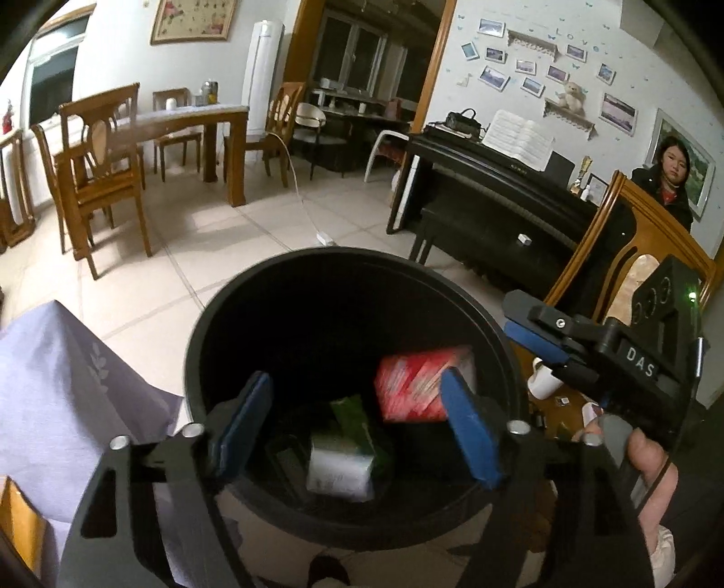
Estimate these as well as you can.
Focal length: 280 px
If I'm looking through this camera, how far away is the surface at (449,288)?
27.6 centimeters

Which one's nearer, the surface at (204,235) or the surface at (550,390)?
the surface at (550,390)

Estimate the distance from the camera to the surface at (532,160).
117.6 centimeters

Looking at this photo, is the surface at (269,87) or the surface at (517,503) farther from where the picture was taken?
the surface at (269,87)

